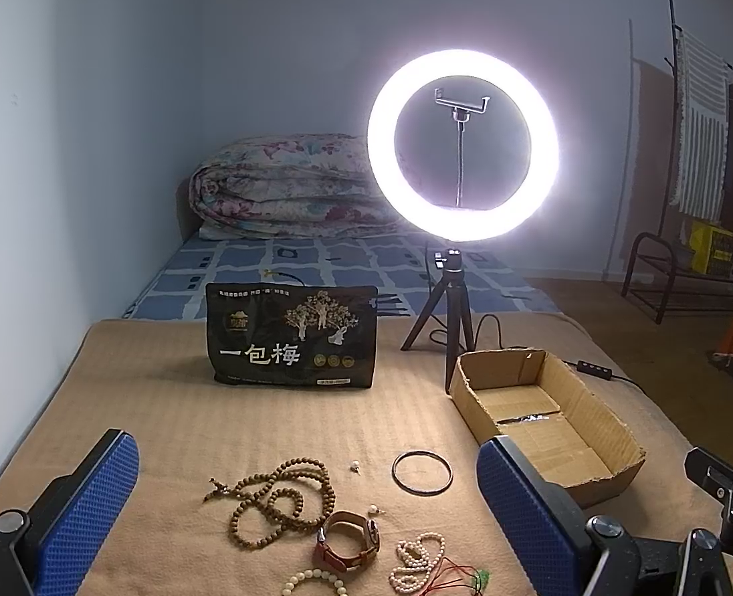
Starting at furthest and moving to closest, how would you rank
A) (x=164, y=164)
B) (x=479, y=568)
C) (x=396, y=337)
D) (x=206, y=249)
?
(x=206, y=249)
(x=164, y=164)
(x=396, y=337)
(x=479, y=568)

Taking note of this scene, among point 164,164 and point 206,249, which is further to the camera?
point 206,249

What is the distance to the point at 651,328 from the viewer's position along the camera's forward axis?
161.4 centimetres

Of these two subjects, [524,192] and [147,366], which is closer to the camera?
[524,192]

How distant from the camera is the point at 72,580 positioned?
5.5cm

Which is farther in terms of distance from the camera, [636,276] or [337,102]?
[636,276]

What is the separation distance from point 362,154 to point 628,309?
1549 millimetres

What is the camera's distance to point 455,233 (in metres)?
0.562

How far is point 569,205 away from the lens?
6.454 feet

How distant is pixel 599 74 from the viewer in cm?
167.2

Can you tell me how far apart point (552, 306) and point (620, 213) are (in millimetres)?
1577

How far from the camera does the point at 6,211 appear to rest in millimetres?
371

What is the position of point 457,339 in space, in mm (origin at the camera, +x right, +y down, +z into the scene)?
(136, 60, 600)

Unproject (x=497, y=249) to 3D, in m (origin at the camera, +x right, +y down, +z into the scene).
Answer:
(0.669, -0.249, 2.015)

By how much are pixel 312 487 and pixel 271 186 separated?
1.014 metres

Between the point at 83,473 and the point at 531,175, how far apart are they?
1.878 ft

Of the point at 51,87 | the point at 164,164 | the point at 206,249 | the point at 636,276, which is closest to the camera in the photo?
the point at 51,87

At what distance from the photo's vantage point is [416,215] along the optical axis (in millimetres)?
550

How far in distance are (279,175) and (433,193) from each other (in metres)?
0.795

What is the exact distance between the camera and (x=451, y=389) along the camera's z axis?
0.570m

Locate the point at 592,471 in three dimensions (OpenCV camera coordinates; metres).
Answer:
(0.291, 0.207, 0.427)

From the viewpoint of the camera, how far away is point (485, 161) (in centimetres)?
51.9

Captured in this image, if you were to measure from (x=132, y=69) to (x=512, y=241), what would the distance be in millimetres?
1816
